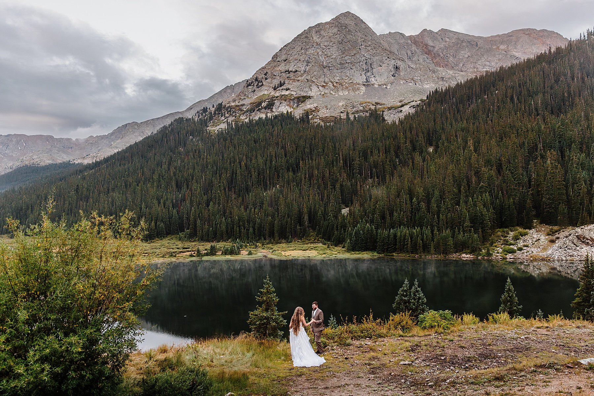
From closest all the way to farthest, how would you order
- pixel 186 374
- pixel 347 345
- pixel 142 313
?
1. pixel 186 374
2. pixel 142 313
3. pixel 347 345

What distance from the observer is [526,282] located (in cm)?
4650

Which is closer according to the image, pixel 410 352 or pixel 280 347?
pixel 410 352

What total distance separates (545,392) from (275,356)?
10.8m

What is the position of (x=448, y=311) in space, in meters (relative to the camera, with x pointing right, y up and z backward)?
(9.61, -7.16, -18.88)

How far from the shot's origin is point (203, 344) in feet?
56.0

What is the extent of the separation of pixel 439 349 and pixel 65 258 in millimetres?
15669

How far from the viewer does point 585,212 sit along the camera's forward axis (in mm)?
77375

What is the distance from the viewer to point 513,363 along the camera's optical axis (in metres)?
10.9

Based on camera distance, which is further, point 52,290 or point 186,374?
point 186,374

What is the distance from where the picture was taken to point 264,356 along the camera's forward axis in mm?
14734

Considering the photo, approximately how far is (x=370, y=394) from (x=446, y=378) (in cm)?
296

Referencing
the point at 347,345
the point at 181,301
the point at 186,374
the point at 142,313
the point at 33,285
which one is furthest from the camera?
the point at 181,301

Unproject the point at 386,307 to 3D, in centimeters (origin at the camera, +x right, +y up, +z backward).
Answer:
(1046, -1283, -3497)

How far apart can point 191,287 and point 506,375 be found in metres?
52.4

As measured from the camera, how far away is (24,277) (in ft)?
27.5

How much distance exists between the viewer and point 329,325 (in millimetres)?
23281

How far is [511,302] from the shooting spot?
25641 mm

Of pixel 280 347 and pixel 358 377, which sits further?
pixel 280 347

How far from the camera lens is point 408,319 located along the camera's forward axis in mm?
19078

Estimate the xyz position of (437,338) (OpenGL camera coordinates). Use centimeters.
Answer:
(737, -739, -1566)

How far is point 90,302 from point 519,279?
5933 cm

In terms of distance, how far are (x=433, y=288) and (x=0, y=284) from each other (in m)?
47.9
